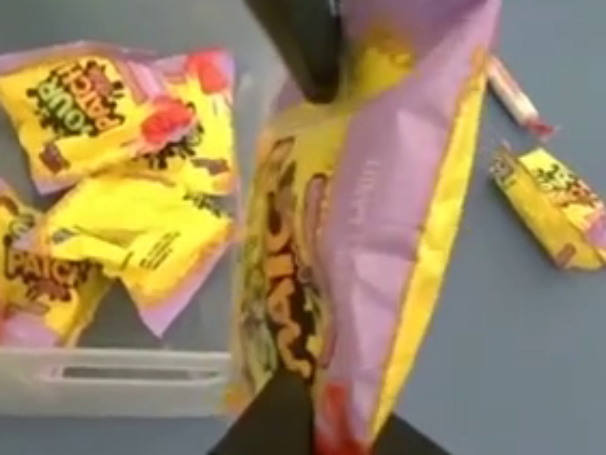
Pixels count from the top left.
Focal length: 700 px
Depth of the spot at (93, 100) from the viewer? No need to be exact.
About 30 centimeters.
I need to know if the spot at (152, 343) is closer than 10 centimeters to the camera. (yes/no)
No.
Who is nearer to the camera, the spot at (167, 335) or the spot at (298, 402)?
The spot at (298, 402).
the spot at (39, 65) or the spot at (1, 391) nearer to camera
The spot at (1, 391).
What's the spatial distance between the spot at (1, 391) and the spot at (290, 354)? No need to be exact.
About 15 centimeters.
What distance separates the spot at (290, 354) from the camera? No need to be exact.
About 10 centimeters.
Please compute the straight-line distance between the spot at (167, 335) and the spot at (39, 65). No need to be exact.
About 13 centimeters.
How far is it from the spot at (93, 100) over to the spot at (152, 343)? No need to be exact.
About 11 centimeters.
